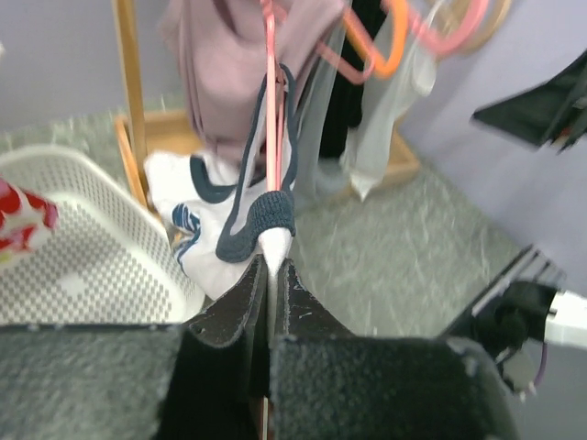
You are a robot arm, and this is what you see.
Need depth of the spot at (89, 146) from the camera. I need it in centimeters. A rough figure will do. 64 centimeters.
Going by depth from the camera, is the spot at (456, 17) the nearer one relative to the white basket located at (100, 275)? Yes.
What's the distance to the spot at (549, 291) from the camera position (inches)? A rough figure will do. 21 inches.
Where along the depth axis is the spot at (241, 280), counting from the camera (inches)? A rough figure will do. 4 inches.
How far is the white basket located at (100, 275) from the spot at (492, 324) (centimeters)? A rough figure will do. 61 centimeters.
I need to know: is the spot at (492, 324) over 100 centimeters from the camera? No.
